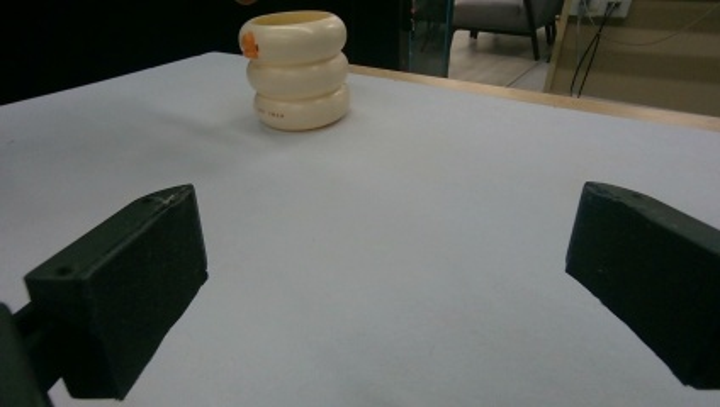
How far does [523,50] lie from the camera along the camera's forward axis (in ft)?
11.23

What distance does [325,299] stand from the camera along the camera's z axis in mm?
198

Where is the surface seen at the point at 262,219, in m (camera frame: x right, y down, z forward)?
(-0.068, 0.011, 0.259)

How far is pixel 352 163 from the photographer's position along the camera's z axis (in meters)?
0.32

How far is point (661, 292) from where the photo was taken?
0.228 feet

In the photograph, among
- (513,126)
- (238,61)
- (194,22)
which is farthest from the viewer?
(194,22)

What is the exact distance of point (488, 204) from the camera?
260mm

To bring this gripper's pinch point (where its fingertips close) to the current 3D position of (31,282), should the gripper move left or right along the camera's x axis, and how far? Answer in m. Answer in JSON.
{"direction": "left", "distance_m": 0.056}

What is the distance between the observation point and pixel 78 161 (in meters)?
0.35

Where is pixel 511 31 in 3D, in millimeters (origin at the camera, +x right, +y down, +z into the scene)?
(1337, -1510, 3215)

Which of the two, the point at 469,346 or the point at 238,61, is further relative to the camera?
the point at 238,61

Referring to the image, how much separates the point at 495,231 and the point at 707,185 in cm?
16.6

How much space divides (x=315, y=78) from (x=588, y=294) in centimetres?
27.8

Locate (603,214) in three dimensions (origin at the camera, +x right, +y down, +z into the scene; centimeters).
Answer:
(5.4, 0.2, 8.1)

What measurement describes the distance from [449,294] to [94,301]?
0.555 feet

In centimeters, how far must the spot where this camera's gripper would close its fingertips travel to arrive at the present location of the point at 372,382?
8.5

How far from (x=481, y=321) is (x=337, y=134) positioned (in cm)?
24.1

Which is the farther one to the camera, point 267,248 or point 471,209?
point 471,209

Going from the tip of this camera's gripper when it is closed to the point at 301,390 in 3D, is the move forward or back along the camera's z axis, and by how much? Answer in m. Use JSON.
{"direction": "forward", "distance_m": 0.045}

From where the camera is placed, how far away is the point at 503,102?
0.42 meters

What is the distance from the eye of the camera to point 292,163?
32.3 cm

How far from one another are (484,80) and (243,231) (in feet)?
9.46

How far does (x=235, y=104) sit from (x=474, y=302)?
1.247ft

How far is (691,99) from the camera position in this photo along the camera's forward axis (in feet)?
3.89

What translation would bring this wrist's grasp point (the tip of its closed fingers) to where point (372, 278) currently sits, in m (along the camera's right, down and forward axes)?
(-0.001, 0.036, 0.096)

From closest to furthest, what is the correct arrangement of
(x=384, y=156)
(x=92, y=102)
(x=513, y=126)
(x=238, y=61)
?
(x=384, y=156) < (x=513, y=126) < (x=92, y=102) < (x=238, y=61)

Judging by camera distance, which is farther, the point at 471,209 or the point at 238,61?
the point at 238,61
